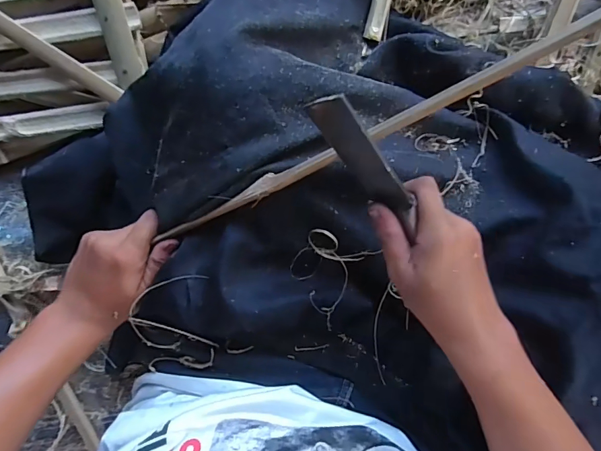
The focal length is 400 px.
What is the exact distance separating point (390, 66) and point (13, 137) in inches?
18.67

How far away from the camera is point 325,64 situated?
41.3 cm

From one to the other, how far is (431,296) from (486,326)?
0.051m

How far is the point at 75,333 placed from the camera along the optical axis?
0.382 metres

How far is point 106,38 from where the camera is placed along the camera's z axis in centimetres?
47.2

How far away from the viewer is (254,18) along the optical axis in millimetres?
346

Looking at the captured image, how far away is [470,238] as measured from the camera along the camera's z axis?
0.285 m

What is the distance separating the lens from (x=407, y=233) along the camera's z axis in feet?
0.956

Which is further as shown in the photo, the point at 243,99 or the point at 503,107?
the point at 503,107

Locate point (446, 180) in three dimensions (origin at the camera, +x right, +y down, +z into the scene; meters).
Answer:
(0.142, -0.043, 0.371)

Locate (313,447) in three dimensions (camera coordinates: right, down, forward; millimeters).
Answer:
(12, 163, 311)

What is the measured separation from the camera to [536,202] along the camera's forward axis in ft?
1.218

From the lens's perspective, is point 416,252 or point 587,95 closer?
point 416,252

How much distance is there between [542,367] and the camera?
33.9 centimetres

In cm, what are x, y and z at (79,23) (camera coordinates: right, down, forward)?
(-25.2, -23.4, 48.1)

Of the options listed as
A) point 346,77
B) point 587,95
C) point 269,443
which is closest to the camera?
point 269,443

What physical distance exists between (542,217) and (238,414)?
323mm

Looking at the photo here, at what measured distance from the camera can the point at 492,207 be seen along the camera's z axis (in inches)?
15.55

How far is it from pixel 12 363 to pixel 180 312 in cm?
13.3

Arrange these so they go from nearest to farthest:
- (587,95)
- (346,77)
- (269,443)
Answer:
(269,443), (346,77), (587,95)

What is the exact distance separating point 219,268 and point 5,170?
421mm
